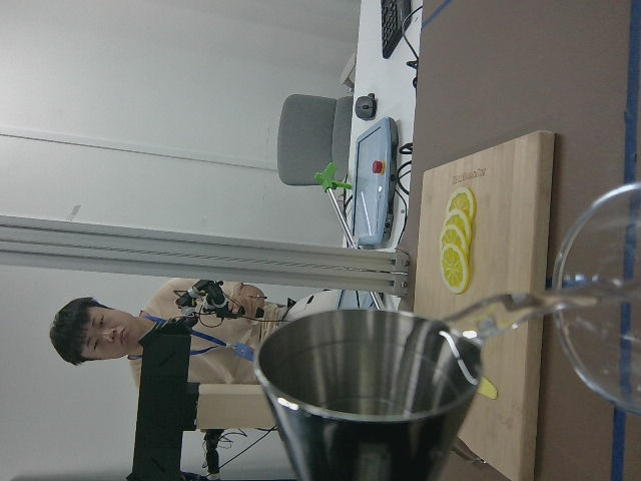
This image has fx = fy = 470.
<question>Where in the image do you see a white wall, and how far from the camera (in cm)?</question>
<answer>(150, 70), 254.7 cm</answer>
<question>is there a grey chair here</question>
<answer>yep</answer>
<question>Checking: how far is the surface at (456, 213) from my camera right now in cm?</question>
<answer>54.8</answer>
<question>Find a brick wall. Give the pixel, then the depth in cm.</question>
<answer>not in the image</answer>
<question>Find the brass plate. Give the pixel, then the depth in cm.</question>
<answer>not in this picture</answer>
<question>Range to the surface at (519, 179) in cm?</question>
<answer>45.7</answer>
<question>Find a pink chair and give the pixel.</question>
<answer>not in view</answer>
